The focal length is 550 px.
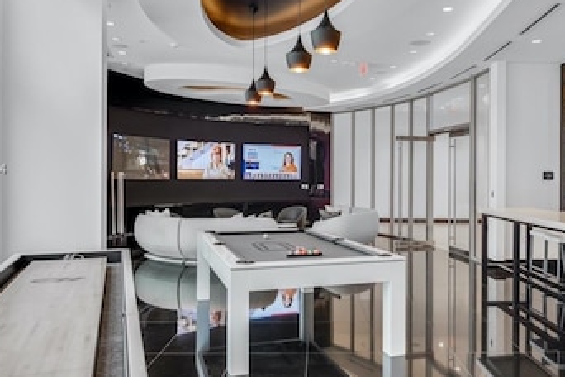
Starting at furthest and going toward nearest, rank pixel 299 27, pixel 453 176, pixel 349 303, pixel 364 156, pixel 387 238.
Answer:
pixel 364 156 → pixel 387 238 → pixel 453 176 → pixel 299 27 → pixel 349 303

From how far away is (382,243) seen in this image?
1111 centimetres

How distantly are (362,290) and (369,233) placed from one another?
2.46 metres

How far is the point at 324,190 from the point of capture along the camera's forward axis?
1461 cm

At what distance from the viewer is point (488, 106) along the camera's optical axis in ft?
28.9

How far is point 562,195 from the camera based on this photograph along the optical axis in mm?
8367

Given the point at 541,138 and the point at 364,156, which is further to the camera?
the point at 364,156

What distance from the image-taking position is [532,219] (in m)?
5.51

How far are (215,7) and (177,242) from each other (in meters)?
3.50

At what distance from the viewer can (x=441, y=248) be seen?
34.9 feet

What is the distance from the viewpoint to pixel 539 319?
17.0 ft

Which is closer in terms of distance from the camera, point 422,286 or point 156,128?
point 422,286

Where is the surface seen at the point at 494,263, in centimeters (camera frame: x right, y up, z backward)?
(340, -120, -853)

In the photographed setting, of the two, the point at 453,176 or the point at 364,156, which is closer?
the point at 453,176

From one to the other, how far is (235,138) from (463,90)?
5990 mm

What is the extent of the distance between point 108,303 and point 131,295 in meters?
0.59

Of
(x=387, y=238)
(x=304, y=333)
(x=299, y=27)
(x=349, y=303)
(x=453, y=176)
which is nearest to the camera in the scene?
(x=304, y=333)

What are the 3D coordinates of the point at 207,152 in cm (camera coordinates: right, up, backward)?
(-177, 86, -1325)

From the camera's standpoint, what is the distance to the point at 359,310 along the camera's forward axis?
5793 millimetres

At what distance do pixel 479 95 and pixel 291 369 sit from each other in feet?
22.5

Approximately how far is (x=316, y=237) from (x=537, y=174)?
15.3 ft

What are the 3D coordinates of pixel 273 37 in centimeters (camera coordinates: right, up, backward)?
(-13, 243, -872)

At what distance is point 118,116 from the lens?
11.3 meters
